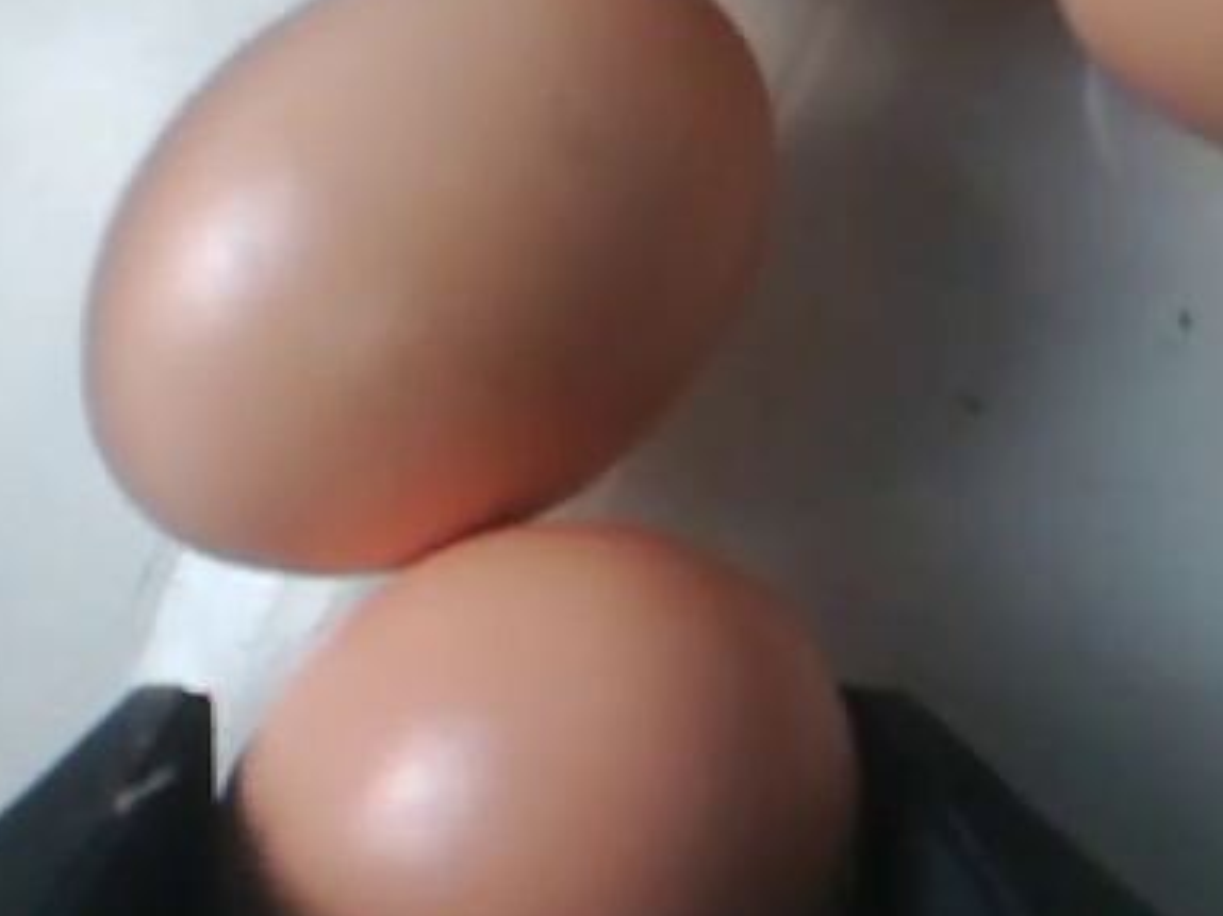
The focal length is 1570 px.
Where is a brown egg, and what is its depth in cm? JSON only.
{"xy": [544, 805], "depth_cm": 9.2}
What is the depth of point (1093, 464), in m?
0.135
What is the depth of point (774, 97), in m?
0.148
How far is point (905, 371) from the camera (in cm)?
14.1
